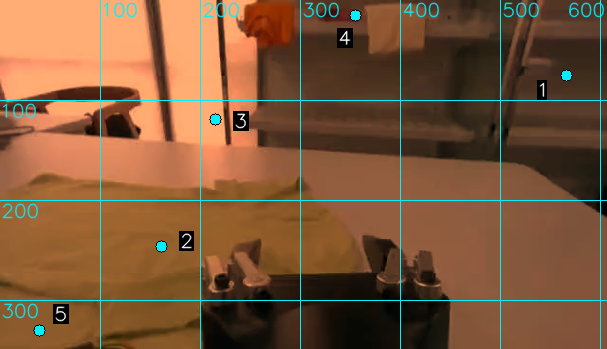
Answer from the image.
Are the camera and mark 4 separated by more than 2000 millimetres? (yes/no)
no
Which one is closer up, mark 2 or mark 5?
Mark 5 is nearer the lens.
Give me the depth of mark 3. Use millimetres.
1930 millimetres.
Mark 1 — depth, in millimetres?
Approximately 1363 millimetres.
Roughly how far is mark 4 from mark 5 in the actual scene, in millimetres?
They're about 1272 millimetres apart.
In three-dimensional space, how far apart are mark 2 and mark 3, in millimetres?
Somewhere around 1682 millimetres.
